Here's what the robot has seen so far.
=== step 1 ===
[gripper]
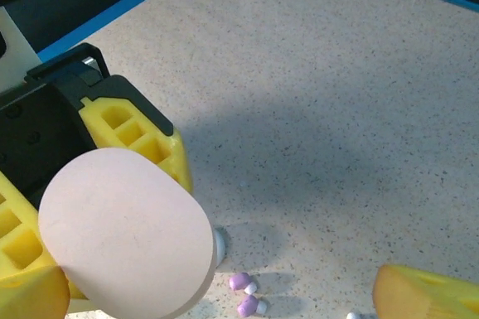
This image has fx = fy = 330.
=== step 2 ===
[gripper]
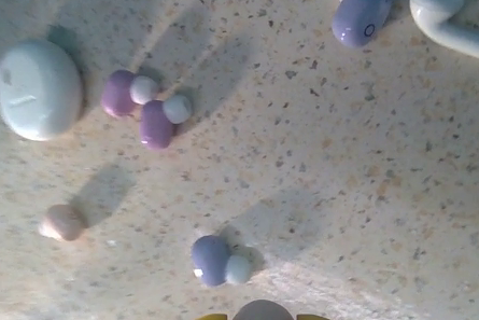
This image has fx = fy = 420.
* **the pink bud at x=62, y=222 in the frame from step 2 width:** 2.0 centimetres
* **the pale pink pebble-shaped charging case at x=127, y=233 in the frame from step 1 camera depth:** 9.2 centimetres
